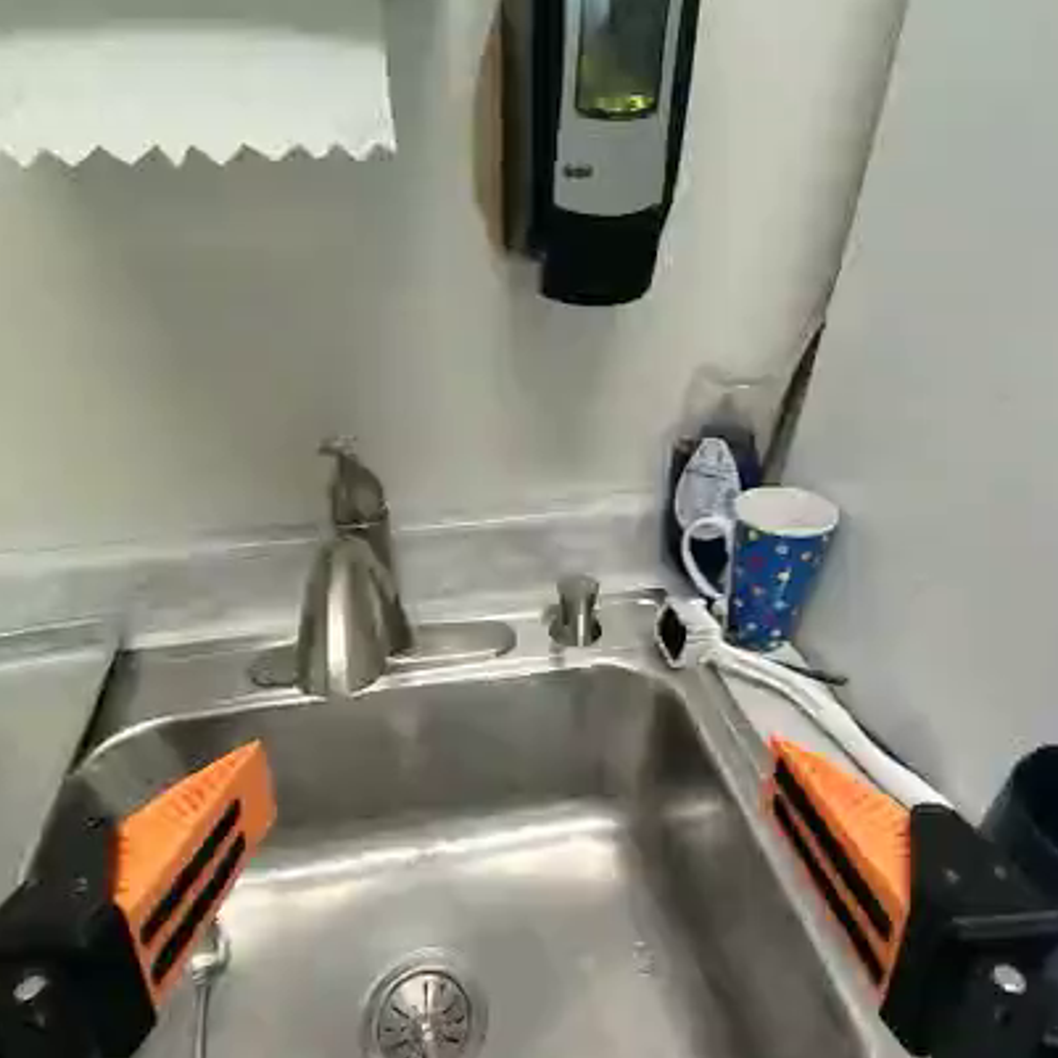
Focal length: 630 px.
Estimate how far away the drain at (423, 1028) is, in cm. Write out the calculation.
Physical size ~ 10.4 cm
Edges: (369, 1001), (473, 1053)
Apparent size = sqrt((473 - 369)**2 + (1053 - 1001)**2) = 116 px
Distance = focal length * physical size / apparent size = 630 * 10.4 / 116 = 56.5 cm
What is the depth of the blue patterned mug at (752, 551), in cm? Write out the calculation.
Physical size ~ 12.3 cm
Edges: (726, 611), (781, 488)
Apparent size = sqrt((781 - 726)**2 + (611 - 488)**2) = 135 px
Distance = focal length * physical size / apparent size = 630 * 12.3 / 135 = 57.4 cm
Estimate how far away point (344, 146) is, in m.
0.306
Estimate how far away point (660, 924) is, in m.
0.607
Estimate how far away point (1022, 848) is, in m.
0.292
